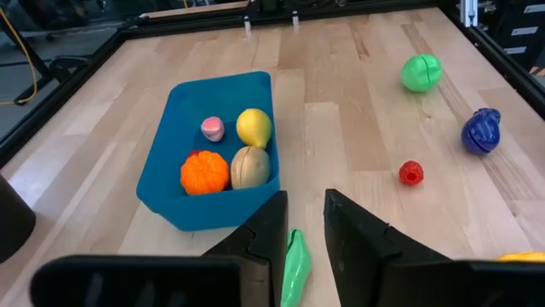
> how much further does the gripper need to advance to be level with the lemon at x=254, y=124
Roughly 0.219 metres.
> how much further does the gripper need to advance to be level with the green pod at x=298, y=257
Roughly 0.080 metres.
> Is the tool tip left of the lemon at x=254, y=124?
No.
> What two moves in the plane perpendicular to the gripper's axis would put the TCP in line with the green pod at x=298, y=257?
Right: 0.008 metres, down: 0.092 metres.
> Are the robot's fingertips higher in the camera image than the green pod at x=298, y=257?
Yes.
